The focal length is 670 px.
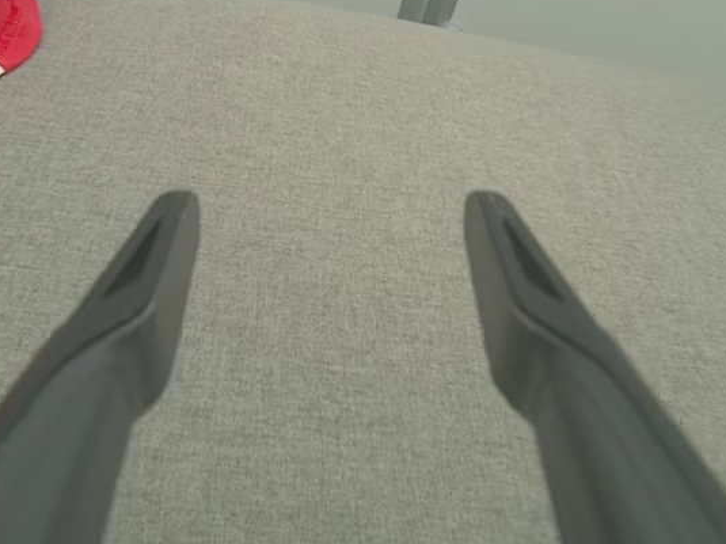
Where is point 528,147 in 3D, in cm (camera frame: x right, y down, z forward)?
(8.5, -6.5, 34.4)

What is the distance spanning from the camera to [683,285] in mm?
293

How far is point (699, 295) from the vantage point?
0.29 metres

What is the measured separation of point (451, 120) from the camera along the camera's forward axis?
13.59 inches

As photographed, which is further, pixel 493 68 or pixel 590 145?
pixel 493 68

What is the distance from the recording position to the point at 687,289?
11.53 inches

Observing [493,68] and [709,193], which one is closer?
[709,193]

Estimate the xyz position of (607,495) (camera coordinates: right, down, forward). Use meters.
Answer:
(0.023, 0.021, 0.069)

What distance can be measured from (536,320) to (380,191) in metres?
0.21

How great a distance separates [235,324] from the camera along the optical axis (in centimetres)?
22.5

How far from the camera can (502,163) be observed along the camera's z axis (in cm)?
32.6

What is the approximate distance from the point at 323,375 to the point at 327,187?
9.1cm

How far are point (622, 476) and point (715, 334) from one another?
0.782 ft

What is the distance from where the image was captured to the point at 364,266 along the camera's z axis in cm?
25.6

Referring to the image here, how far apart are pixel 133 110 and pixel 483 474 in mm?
207

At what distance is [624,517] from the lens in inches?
2.65

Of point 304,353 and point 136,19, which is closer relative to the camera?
point 304,353

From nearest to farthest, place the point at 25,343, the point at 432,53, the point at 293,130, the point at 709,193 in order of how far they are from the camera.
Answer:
the point at 25,343 < the point at 293,130 < the point at 709,193 < the point at 432,53

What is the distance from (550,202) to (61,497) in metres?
0.28

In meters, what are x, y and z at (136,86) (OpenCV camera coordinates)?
(-0.109, -0.089, 0.303)

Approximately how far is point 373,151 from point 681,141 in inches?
7.90

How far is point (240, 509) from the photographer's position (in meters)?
0.19

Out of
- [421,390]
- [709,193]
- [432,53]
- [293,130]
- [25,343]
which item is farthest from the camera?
[432,53]
